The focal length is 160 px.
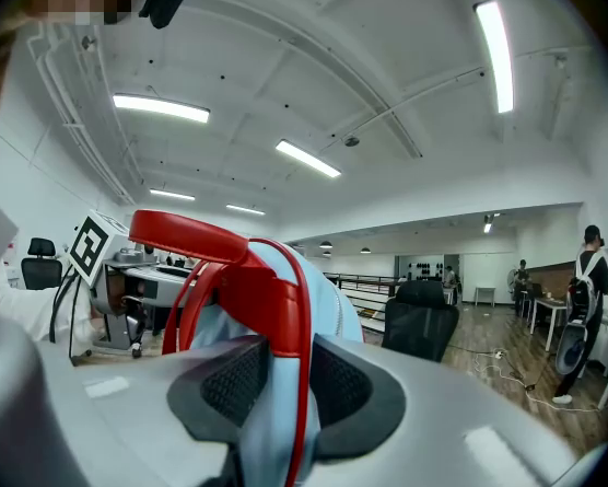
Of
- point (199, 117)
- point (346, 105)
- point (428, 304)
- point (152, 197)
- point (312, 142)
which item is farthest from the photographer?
point (152, 197)

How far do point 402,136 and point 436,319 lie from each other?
2.876m

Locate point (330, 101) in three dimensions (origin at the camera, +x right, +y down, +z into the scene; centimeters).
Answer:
(45.2, -218.3, 213.3)

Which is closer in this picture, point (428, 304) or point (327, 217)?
point (428, 304)

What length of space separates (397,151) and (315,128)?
1.673m

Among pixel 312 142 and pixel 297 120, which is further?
pixel 312 142

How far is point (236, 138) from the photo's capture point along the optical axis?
3009 mm

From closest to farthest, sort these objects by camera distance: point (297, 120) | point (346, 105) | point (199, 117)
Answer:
point (199, 117) → point (346, 105) → point (297, 120)

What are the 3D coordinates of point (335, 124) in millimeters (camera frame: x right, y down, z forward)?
(581, -2101, 2598)

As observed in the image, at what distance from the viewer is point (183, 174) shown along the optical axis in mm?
3951

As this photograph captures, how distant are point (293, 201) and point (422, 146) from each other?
4406 mm

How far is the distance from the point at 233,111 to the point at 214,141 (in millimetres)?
1037

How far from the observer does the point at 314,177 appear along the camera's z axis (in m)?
4.410

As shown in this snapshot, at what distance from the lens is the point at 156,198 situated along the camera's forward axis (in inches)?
161.77

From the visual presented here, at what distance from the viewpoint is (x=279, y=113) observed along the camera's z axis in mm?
2423

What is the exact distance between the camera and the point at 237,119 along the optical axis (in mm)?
2520

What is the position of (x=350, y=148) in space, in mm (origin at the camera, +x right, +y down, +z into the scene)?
(963, -1929, 3110)

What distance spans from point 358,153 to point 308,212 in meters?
2.439

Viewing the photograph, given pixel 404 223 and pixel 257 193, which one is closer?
pixel 404 223

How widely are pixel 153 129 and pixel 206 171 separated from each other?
1.857 metres

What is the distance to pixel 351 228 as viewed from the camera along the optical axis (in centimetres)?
391.9

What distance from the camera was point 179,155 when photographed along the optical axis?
10.880 ft

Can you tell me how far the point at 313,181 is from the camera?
4597mm
